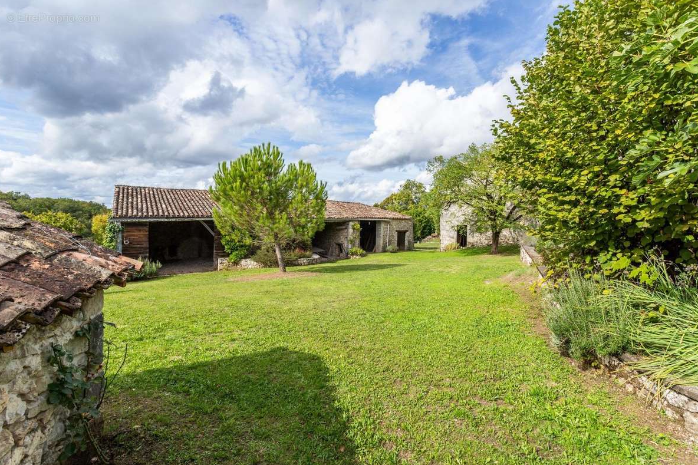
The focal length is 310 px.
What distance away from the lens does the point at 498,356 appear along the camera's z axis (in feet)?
15.5

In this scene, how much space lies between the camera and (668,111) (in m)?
3.88

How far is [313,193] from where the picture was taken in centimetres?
1343

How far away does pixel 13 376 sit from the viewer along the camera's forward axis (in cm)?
188

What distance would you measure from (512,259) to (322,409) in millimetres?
16195

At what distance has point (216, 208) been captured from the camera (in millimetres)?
13948

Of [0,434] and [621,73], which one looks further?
[621,73]

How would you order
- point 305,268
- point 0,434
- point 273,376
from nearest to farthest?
point 0,434 → point 273,376 → point 305,268

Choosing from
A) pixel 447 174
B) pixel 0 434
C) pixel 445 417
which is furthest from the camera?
pixel 447 174

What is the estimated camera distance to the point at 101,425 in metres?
2.90

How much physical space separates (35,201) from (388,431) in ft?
160

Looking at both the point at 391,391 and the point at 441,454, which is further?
the point at 391,391

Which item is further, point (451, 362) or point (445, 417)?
point (451, 362)

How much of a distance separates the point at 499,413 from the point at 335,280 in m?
8.46

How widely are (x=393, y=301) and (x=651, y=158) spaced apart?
18.9 feet

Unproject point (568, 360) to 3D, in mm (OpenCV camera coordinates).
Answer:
(3256, 1913, 4564)

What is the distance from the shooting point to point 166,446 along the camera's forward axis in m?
2.93

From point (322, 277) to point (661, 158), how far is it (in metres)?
10.5

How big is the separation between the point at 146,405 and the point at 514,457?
3922 millimetres

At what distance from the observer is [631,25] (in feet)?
15.6

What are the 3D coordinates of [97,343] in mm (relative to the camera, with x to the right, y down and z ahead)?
(-2169, 962, 2663)

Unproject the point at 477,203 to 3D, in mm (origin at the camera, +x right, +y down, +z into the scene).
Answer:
(8168, -1862, 19523)

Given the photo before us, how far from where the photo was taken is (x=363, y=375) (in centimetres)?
423
